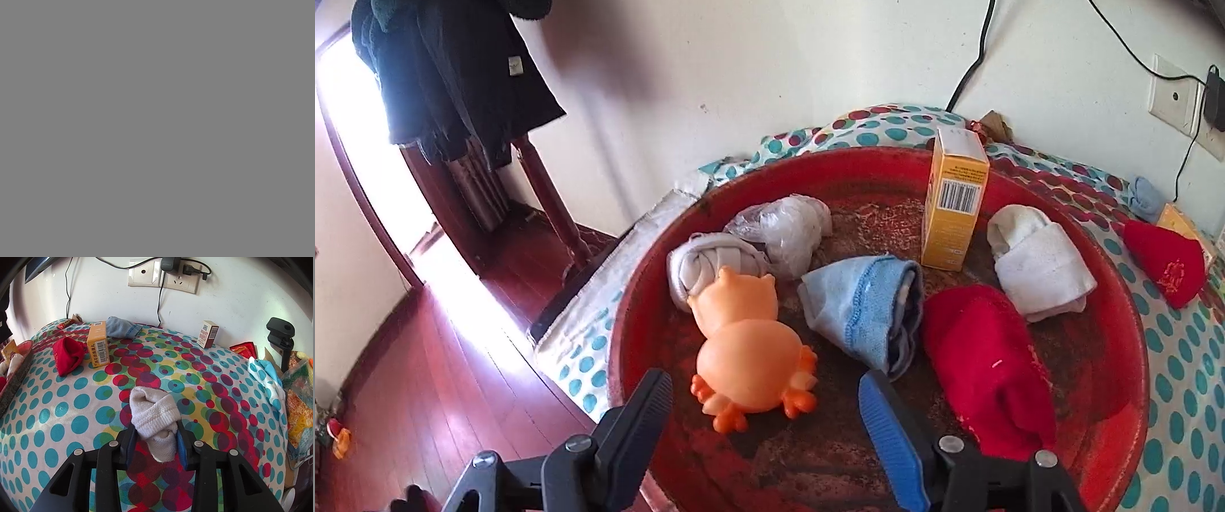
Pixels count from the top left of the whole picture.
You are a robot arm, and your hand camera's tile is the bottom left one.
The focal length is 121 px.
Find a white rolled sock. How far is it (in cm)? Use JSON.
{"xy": [155, 413], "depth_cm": 9.6}
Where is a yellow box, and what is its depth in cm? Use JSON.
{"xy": [98, 346], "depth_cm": 15.5}
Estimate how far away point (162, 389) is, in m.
0.165
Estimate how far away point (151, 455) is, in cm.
10.8
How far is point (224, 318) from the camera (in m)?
0.225
